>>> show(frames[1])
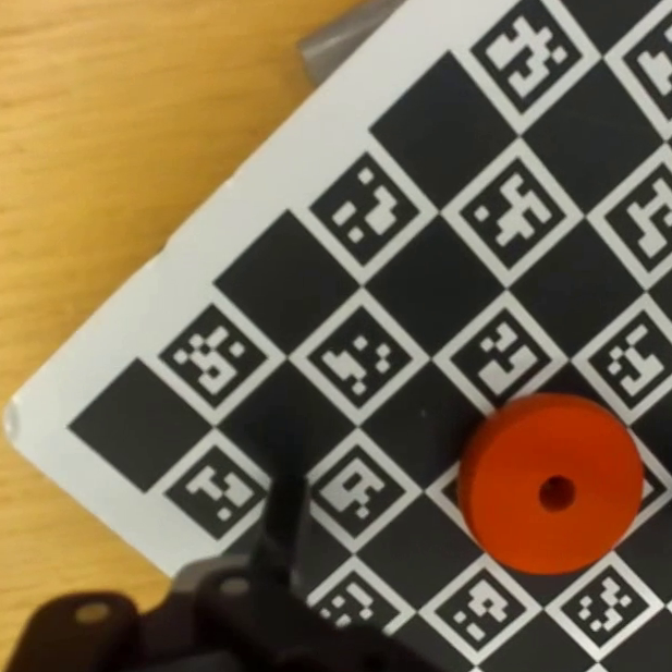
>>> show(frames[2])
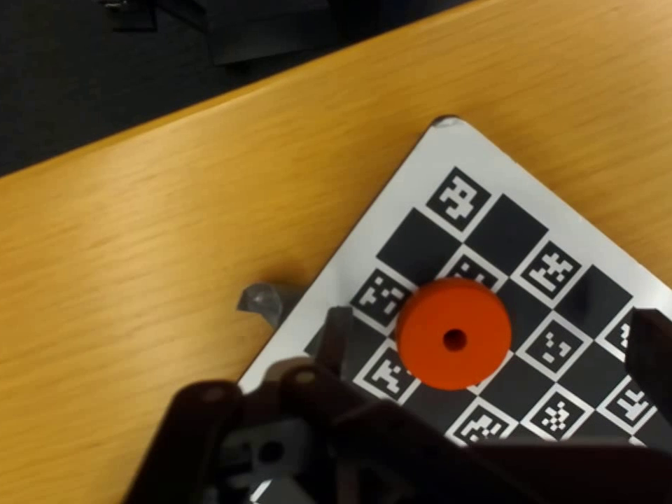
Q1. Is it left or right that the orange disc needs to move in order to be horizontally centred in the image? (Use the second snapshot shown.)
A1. left

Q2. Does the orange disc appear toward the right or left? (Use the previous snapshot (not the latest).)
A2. right

